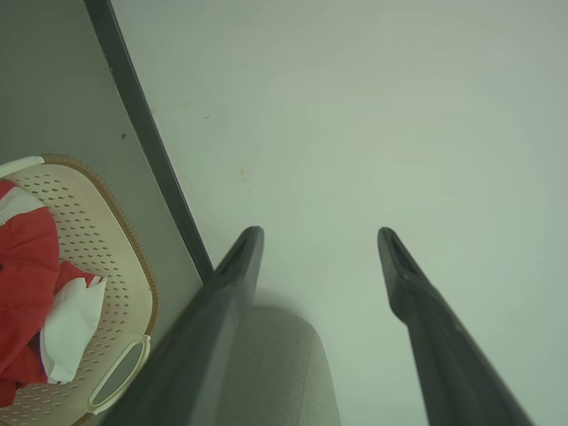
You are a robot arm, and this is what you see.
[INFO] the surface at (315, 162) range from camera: 58.7 centimeters
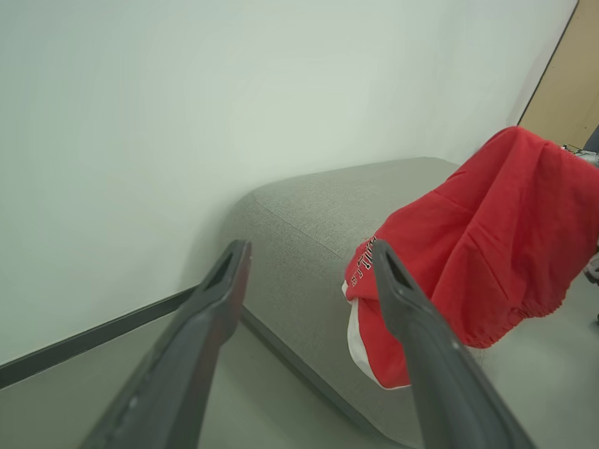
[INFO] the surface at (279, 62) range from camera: 59.0 centimeters
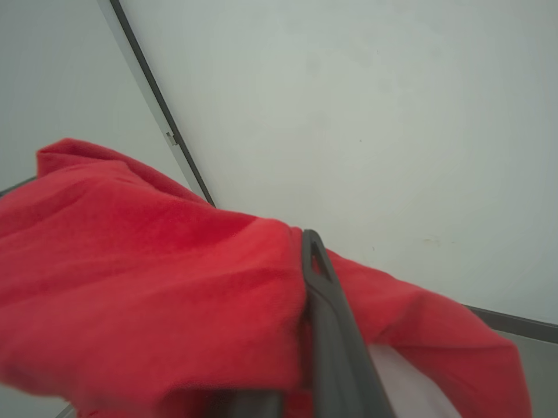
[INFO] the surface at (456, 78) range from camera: 37.3 centimeters
